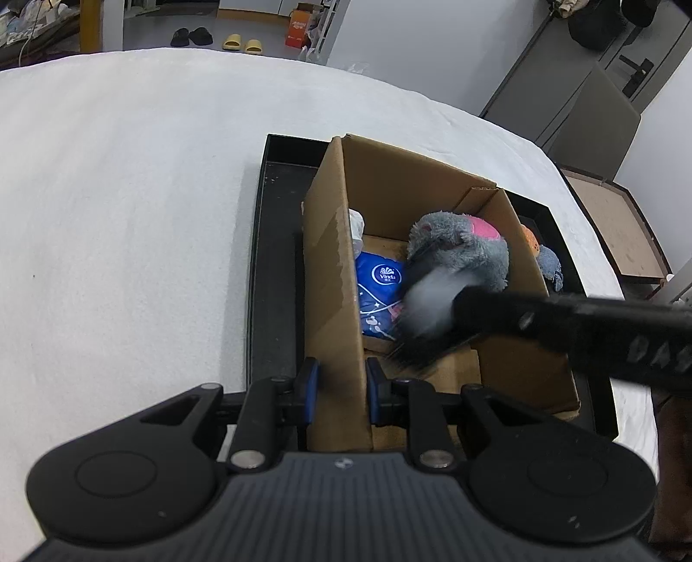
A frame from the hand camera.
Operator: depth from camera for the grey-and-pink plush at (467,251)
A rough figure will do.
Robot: About 22 centimeters from the camera.
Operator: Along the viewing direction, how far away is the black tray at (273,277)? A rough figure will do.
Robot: 26 centimeters.
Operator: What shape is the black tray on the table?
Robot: The black tray is rectangular.
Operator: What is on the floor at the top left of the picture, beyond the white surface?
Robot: Two pairs of slippers or shoes
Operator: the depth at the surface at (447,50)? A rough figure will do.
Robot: 122 centimeters, roughly.
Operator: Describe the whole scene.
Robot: A gripper is held over a white-covered surface, with an open container of soft items and a packet in front of it. A blurry dark object reaches in from the right. Behind the surface there are footwear on the floor, grey doors and a pale wall.
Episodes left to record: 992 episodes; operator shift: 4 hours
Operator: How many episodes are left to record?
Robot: 992 episodes
